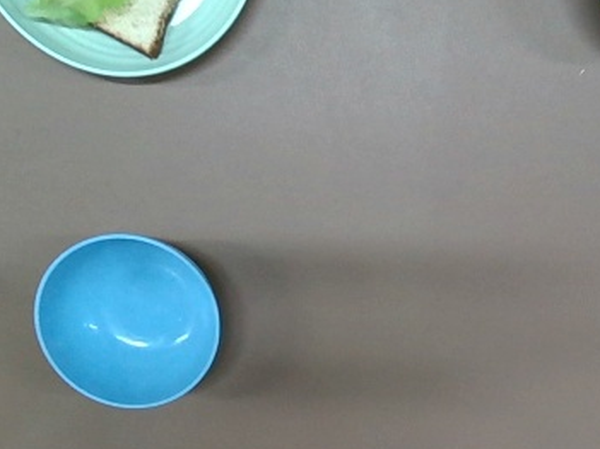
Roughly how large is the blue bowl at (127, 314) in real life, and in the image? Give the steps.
Actual size ≈ 13.7 cm
Edges: (35, 320), (219, 320)
Size in the image = 219 − 35 = 184 px
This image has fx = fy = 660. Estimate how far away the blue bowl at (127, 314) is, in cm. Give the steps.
Distance from the camera = focal length × actual size ÷ size in the image = 660 × 13.7 ÷ 184 = 49.1 cm
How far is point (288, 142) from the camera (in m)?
0.510
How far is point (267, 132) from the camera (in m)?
0.507
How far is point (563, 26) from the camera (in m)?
0.493
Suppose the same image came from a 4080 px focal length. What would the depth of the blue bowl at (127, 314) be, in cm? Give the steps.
Distance from the camera = focal length × actual size ÷ size in the image = 4080 × 13.7 ÷ 184 = 303.8 cm
